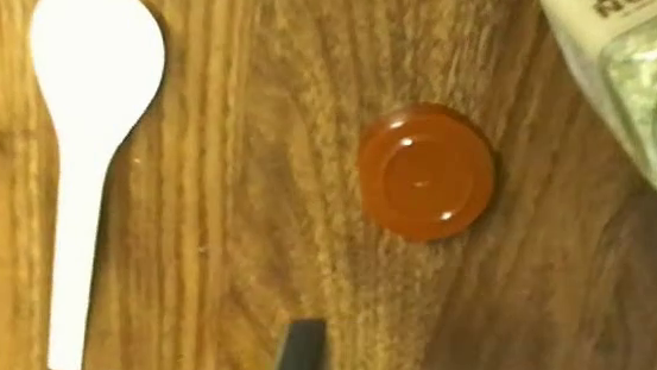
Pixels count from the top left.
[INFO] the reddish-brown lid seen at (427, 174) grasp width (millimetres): 44
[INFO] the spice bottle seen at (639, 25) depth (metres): 0.201
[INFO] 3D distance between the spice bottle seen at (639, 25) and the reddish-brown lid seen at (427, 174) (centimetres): 9.6
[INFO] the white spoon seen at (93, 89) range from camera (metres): 0.266
